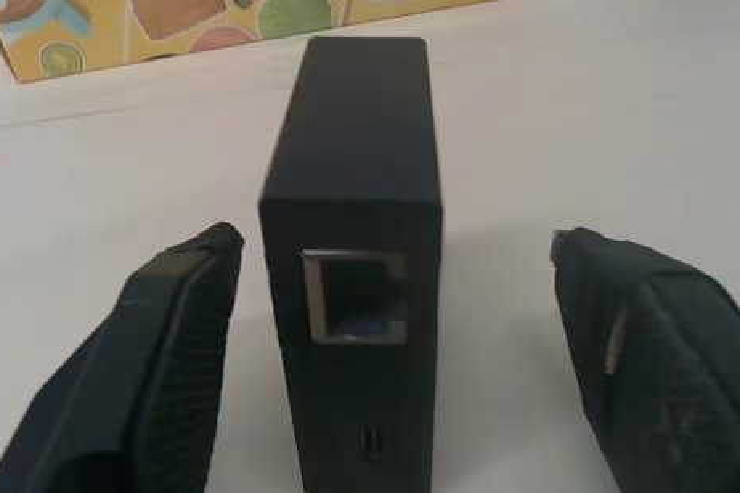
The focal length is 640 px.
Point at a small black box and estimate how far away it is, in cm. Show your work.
Location: (352, 204)
Endpoints: (268, 270), (439, 270)
Size in pixels = 439 - 268 = 171 px
Physical size ≈ 2.1 cm
Distance = focal length × physical size / size in pixels = 640 × 2.1 / 171 = 7.9 cm
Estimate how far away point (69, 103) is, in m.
0.235
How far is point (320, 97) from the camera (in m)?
0.100
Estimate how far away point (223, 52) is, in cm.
26.0
